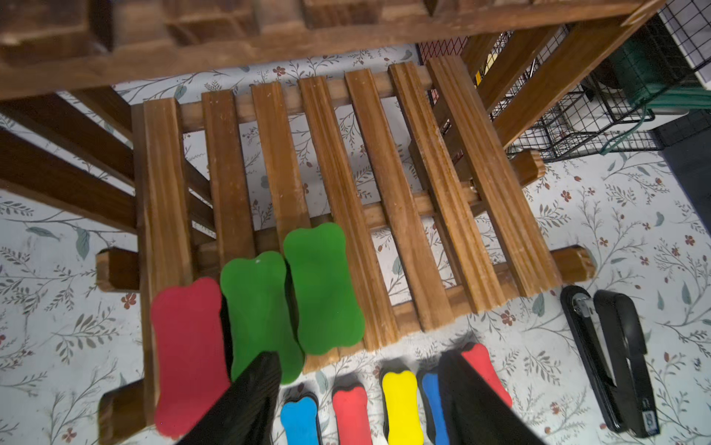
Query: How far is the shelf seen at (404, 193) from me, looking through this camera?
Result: 18.8 cm
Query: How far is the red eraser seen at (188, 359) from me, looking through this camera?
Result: 13.0 cm
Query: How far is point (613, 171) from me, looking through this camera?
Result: 40.0 cm
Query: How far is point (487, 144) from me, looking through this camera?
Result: 20.6 cm
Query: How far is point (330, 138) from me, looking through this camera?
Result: 19.8 cm
